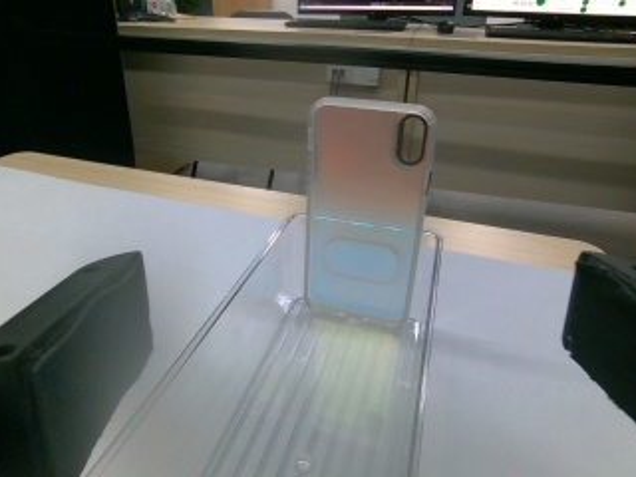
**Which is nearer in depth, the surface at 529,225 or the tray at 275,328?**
That would be the tray at 275,328.

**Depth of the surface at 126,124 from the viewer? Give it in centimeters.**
It's about 135.5 centimeters away.

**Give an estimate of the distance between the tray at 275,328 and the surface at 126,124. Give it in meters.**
Roughly 1.279 meters.

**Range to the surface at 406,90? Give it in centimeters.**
138.4 centimeters or so.

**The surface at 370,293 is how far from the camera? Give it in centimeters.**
29.7 centimeters from the camera.

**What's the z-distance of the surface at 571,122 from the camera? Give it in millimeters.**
Roughly 1304 millimeters from the viewpoint.

